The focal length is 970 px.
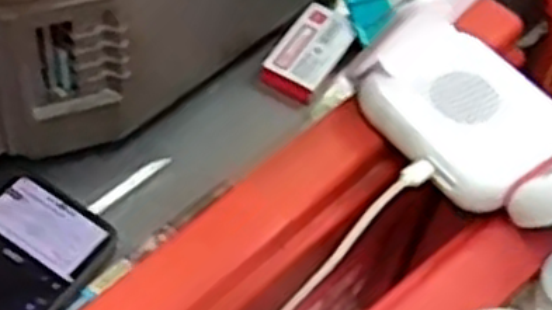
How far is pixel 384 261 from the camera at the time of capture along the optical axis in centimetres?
63.6

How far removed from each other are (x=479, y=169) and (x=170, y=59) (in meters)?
0.185

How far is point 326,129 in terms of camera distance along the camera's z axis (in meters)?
0.597

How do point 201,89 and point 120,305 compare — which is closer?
point 120,305

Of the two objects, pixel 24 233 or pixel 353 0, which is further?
pixel 353 0

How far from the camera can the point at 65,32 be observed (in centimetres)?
49.4

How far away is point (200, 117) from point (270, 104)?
0.151 ft

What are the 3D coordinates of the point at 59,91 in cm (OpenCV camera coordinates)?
(-12.1, -3.6, 53.4)

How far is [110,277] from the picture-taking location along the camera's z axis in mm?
530

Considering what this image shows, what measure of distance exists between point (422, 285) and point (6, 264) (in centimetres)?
23.1

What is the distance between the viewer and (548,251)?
1.835 ft

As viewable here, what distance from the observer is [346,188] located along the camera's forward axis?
0.602 metres

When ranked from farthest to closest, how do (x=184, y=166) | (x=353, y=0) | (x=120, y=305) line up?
(x=353, y=0) → (x=184, y=166) → (x=120, y=305)

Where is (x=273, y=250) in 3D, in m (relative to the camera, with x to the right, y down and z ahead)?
(-0.002, 0.056, 0.569)

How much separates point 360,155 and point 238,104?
0.087 meters

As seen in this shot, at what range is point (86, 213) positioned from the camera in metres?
0.558

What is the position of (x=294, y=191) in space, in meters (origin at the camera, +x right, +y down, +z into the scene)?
(0.010, 0.021, 0.574)

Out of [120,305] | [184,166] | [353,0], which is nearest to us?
[120,305]

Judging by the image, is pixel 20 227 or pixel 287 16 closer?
pixel 20 227

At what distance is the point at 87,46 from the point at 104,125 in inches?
2.58

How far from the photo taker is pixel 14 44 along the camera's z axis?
47.4cm

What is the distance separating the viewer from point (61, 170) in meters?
0.570

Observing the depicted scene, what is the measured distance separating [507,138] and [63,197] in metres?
0.258
